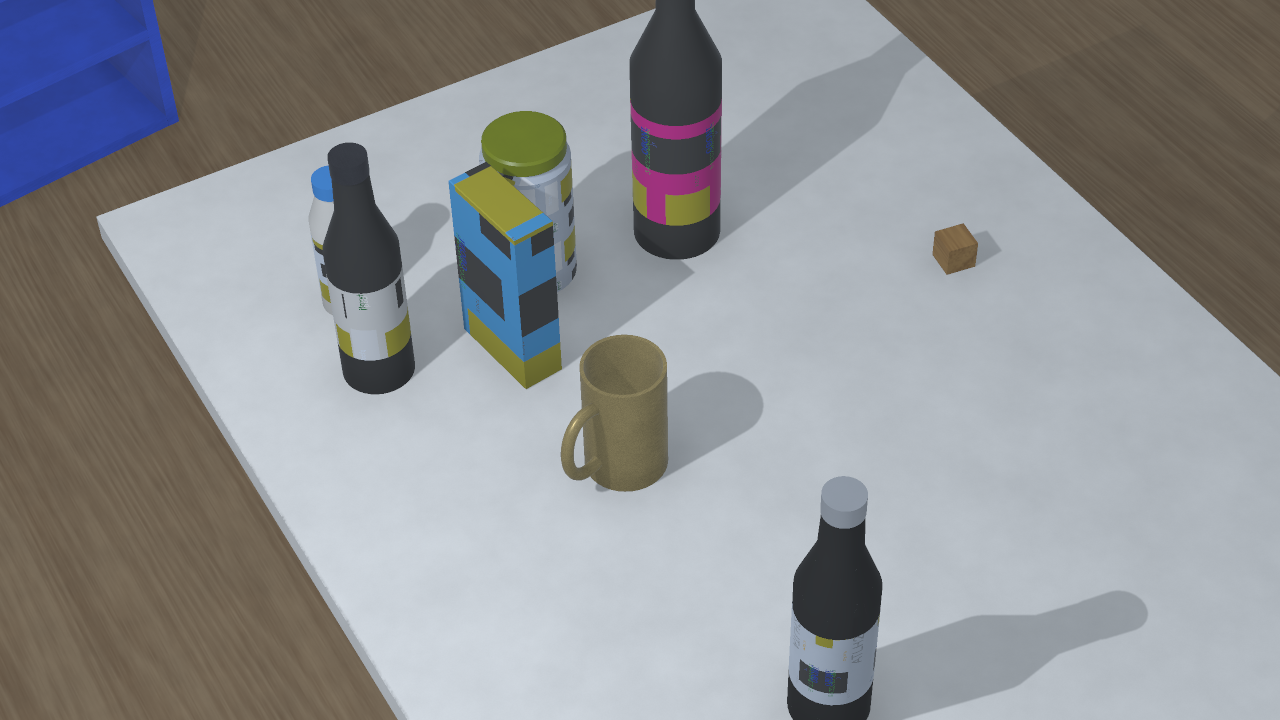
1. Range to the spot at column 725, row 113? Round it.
2.0 meters, roughly.
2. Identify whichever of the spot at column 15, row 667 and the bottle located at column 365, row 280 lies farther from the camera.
The spot at column 15, row 667 is more distant.
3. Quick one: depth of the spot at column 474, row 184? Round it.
1.7 meters from the camera.
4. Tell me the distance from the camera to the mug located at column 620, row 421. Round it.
Close to 1.7 meters.
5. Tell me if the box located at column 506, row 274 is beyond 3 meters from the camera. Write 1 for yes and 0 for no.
0
